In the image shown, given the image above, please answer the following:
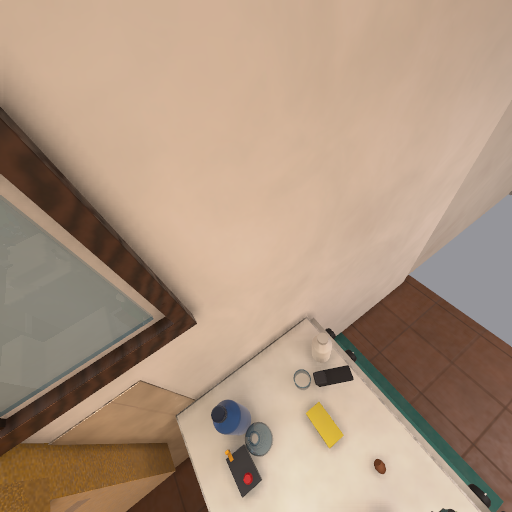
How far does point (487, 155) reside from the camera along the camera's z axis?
1318 millimetres

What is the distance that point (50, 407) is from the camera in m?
0.520

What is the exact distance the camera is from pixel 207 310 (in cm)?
69.0

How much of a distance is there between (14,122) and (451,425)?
2.285 metres

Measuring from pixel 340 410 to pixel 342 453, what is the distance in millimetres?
131

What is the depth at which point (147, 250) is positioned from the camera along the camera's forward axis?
455 millimetres

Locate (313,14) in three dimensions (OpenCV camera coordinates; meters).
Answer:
(0.088, -0.368, 0.363)

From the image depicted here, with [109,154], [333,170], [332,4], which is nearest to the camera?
[109,154]

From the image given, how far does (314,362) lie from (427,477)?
1.583 ft

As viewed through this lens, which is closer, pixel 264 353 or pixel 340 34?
pixel 340 34

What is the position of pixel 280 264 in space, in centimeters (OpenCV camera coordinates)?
(7.8, 2.7, 75.9)

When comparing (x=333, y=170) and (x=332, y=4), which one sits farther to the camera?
(x=333, y=170)

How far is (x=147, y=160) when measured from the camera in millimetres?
359

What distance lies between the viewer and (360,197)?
78.2 centimetres

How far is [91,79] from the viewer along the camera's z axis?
274mm

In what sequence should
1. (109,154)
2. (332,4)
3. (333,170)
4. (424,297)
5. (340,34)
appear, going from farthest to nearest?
(424,297) > (333,170) > (340,34) > (332,4) > (109,154)

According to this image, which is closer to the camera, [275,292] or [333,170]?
[333,170]

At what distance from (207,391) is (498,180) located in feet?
8.322

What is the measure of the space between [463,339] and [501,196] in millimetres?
1605

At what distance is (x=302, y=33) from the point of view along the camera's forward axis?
371mm

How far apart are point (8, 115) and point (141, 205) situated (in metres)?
0.173

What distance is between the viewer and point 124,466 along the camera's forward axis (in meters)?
0.852

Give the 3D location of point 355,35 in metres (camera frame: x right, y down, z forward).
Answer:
(0.177, -0.391, 0.423)
